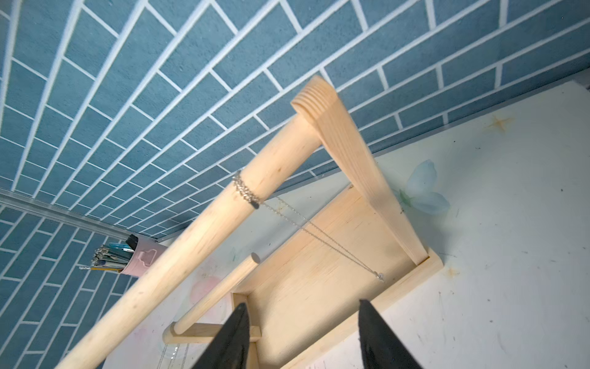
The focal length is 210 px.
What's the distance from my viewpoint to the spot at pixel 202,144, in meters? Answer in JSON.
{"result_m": 0.41}
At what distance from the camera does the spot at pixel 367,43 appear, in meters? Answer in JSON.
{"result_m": 0.25}
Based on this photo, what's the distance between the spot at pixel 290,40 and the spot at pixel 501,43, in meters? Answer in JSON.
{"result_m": 0.25}
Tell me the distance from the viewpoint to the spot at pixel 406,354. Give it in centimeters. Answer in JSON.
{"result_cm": 6}
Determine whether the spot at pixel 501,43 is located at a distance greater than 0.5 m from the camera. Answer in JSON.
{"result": false}
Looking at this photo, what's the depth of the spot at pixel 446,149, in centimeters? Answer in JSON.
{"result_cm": 31}
